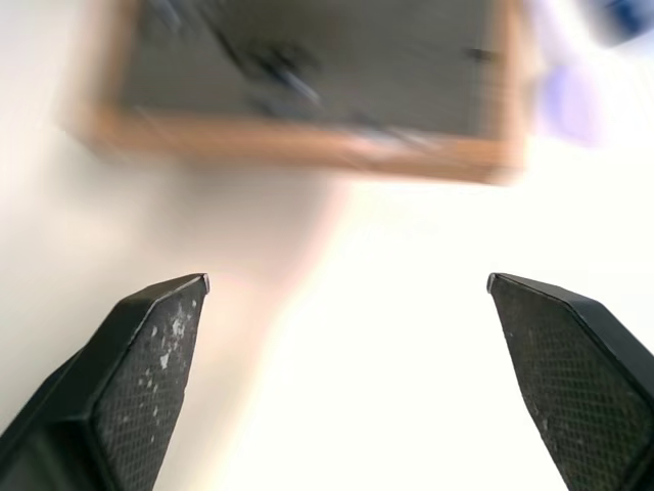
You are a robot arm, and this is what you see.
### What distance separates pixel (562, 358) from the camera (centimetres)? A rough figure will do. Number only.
7

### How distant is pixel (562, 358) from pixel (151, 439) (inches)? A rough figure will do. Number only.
3

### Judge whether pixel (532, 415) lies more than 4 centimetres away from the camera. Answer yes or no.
yes

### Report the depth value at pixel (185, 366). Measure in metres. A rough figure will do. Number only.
0.09

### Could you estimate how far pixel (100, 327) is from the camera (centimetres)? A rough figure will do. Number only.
7

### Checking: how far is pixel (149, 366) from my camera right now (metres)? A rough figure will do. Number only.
0.07

